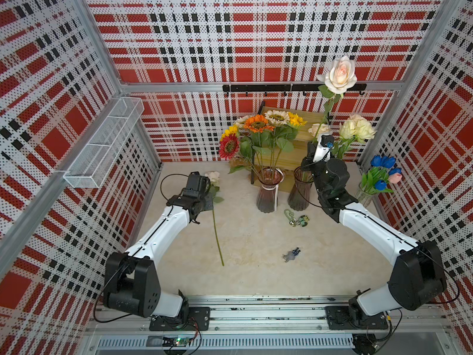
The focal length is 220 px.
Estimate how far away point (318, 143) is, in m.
0.66
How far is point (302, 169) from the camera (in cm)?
73.1
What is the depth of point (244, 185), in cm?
114.7
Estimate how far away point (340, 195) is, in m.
0.63
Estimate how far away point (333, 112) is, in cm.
104.7
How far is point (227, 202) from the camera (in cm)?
108.1
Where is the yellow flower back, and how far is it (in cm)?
(233, 128), 75.4 cm
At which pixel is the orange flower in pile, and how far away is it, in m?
(257, 124), 0.752 m
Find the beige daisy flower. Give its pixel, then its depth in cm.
(279, 119), 75.0 cm
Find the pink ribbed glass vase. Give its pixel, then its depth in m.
(270, 178), 0.942 m
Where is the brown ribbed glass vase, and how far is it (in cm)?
(298, 200), 98.5 cm
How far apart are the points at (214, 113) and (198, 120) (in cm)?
9.5
